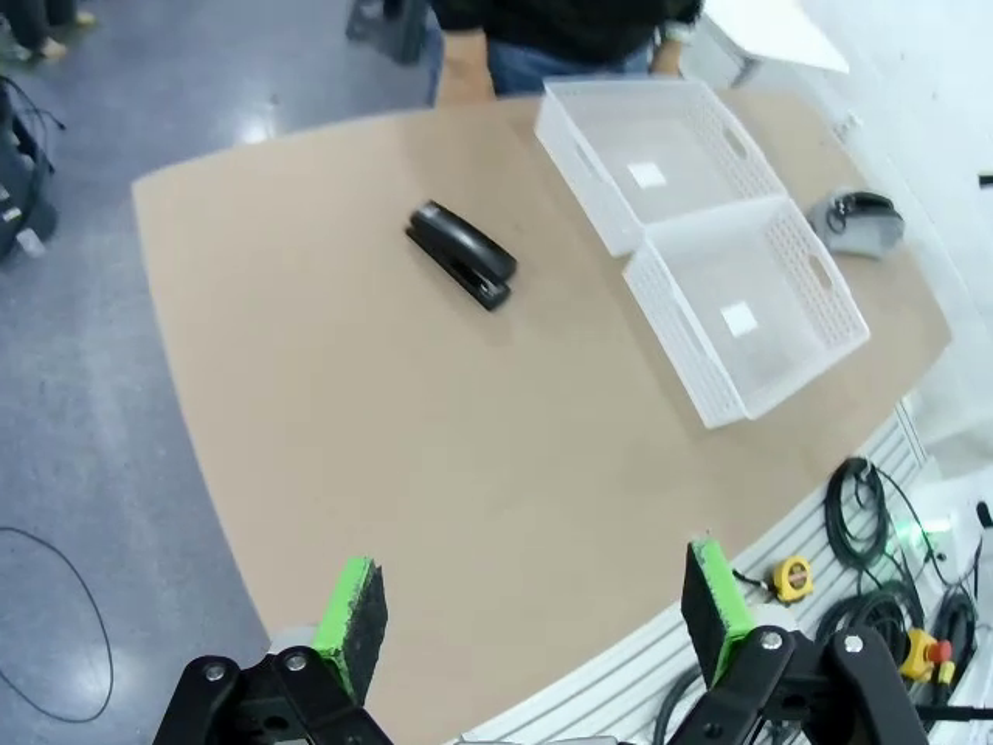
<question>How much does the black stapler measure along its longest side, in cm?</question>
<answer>I make the black stapler about 11.9 centimetres.</answer>
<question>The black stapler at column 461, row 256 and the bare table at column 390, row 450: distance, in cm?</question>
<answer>Just about 18.9 centimetres.</answer>
